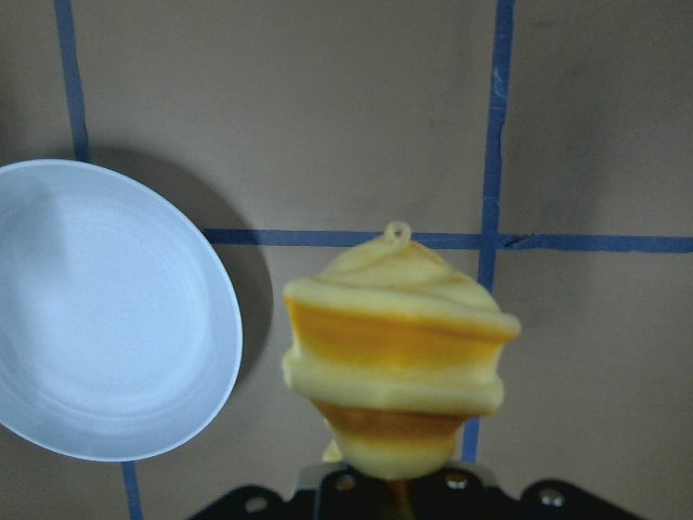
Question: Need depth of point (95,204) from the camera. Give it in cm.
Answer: Approximately 31.0 centimeters

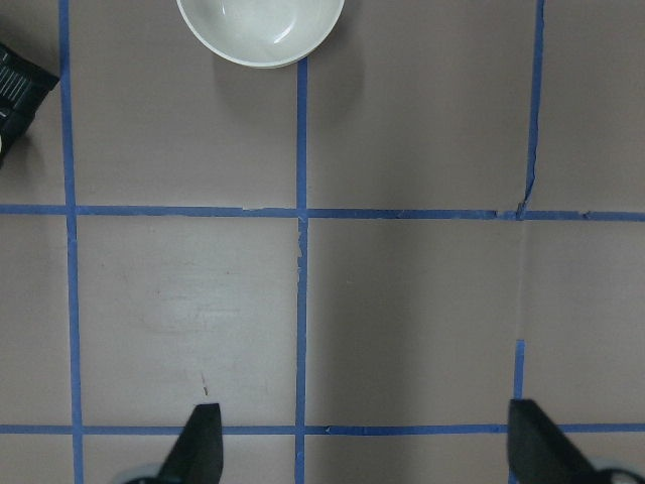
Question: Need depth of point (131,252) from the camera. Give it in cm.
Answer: Approximately 49.2 centimeters

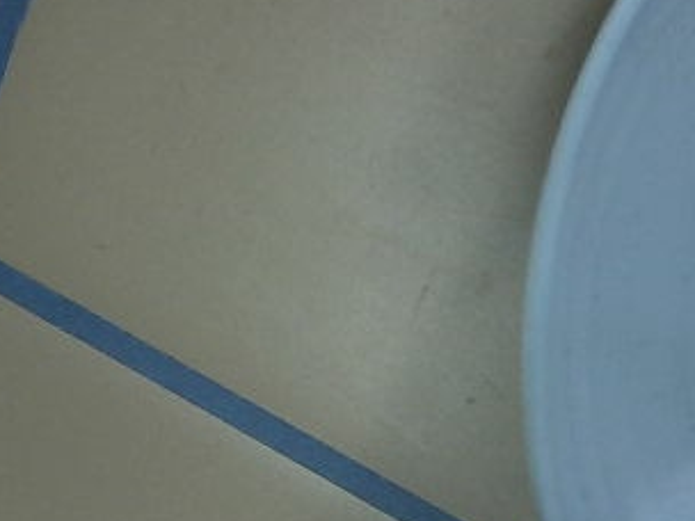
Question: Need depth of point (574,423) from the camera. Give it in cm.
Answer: Approximately 18.1 centimeters

